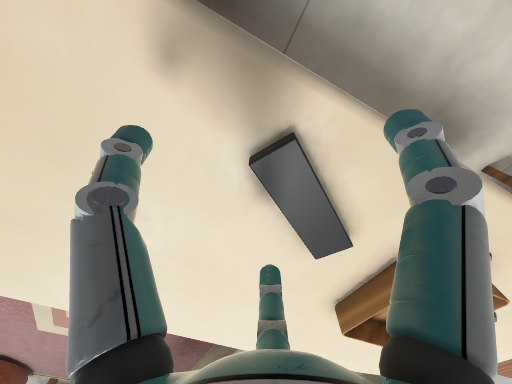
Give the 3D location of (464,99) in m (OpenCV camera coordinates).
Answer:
(0.704, -0.312, 0.694)

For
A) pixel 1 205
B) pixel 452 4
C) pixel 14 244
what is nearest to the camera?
pixel 1 205

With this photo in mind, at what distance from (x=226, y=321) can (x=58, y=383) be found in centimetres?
393.6

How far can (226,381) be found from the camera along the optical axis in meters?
0.027

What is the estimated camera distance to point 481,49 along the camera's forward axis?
0.617 m

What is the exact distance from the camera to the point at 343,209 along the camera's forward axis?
0.790ft

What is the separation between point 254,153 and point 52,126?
192 mm

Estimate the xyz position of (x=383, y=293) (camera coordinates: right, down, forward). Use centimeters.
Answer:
(17.6, 14.0, 28.3)

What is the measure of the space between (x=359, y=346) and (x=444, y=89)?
816 millimetres

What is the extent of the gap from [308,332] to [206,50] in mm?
492

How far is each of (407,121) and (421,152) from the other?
0.026 meters

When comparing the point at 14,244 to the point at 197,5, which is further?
the point at 14,244

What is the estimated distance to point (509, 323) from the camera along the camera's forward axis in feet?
1.240

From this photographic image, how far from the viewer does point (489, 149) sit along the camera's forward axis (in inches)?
31.02

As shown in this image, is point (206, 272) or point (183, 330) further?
point (183, 330)

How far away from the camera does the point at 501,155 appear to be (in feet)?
2.625

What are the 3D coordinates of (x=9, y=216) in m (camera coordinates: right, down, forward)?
(-0.310, 0.031, 0.259)

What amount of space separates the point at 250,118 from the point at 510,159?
1184mm

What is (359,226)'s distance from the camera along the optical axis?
0.255 meters

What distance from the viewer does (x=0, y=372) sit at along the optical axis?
1.946 meters

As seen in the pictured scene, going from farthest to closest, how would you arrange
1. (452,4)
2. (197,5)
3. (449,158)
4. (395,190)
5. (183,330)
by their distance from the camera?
(452,4)
(183,330)
(395,190)
(197,5)
(449,158)

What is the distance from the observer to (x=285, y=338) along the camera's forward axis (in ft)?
0.377
